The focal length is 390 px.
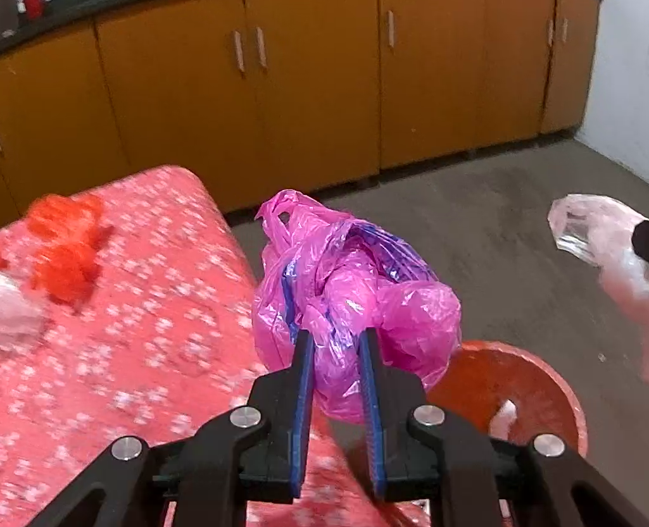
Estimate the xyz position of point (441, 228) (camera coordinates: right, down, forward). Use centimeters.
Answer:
(35.2, -10.4, 113.9)

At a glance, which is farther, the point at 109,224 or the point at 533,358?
the point at 533,358

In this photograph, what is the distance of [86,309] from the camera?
289 millimetres

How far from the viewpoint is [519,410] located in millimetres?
504

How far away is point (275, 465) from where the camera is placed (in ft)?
0.22

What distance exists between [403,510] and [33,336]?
0.40 meters

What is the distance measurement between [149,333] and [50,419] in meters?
0.10

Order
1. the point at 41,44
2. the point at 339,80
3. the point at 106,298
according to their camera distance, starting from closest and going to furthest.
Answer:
1. the point at 106,298
2. the point at 41,44
3. the point at 339,80

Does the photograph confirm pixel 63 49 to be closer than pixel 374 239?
No

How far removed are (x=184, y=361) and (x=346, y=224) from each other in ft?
0.55

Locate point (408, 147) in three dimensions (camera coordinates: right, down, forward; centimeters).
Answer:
(28.3, -39.5, 126.4)

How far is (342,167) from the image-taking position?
122.2cm

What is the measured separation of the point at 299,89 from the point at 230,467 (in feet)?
3.53

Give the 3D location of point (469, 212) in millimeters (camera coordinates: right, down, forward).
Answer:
(468, -163, 1192)

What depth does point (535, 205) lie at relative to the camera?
119.2cm

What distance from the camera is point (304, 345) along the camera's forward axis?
107mm

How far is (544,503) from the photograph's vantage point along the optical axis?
0.164 feet

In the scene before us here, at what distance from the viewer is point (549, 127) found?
144.7 centimetres

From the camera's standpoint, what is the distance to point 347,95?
3.501 ft

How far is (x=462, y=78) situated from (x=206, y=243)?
1165mm

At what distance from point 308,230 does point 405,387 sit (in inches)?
3.38

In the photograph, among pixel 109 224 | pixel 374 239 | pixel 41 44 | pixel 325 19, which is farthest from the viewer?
pixel 325 19

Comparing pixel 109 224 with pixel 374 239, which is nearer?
pixel 374 239
